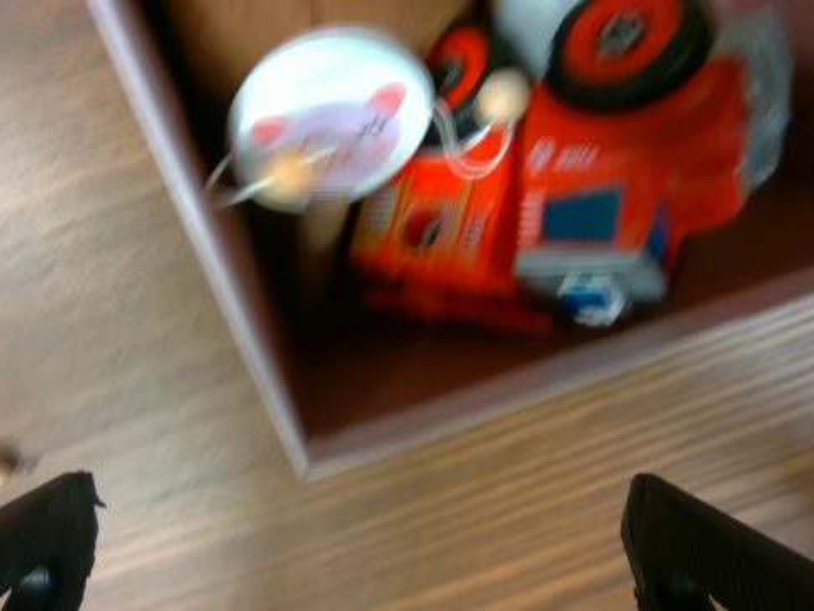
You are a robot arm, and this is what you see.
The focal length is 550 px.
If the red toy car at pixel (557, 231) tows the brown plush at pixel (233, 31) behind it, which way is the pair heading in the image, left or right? Right.
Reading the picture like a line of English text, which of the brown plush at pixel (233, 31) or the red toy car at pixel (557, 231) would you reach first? The brown plush.
